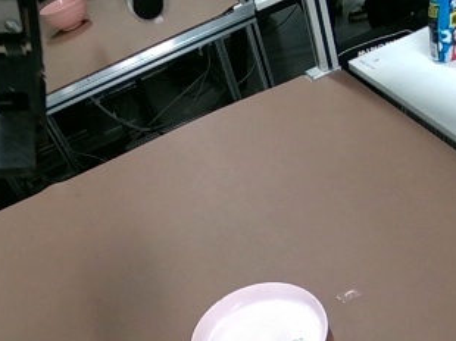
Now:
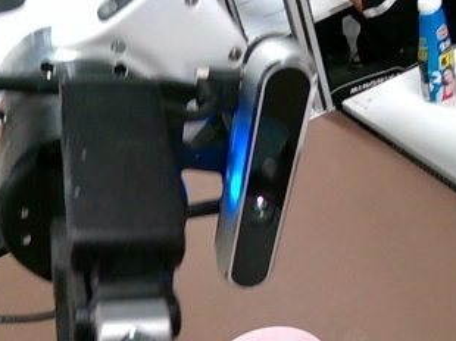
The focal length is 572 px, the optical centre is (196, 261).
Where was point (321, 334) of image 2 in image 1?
[316, 290]
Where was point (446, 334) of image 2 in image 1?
[443, 292]
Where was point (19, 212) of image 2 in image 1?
moved
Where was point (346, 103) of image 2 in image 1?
[352, 63]
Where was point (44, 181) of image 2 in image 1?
moved
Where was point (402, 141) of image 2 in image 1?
[408, 101]
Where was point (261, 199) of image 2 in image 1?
moved
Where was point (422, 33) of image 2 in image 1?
out of view
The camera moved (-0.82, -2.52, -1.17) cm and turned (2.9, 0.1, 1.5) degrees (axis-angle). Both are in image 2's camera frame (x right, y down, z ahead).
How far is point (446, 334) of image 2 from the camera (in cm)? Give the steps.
Same point in image 1: (443, 292)
Lens distortion: small
With the camera's turn undone = (443, 292) rotated by (-2.9, -0.1, -1.5) degrees = (444, 315)
Disparity in y = 315 - 334 = -19 px
Pixels from centre = 315 - 261 = 54 px
Depth = (focal length × move down - pixels from centre × move ahead) / disparity = (572 × (-2.52) - 54 × (-1.17)) / (-19) = (-1441.44 - (-63.18)) / (-19) = -1378.26 / (-19) = 72.5 cm
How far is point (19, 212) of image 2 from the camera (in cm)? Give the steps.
Same point in image 1: it moved, so can't triangulate
Depth by eye ≈ 18.7 cm
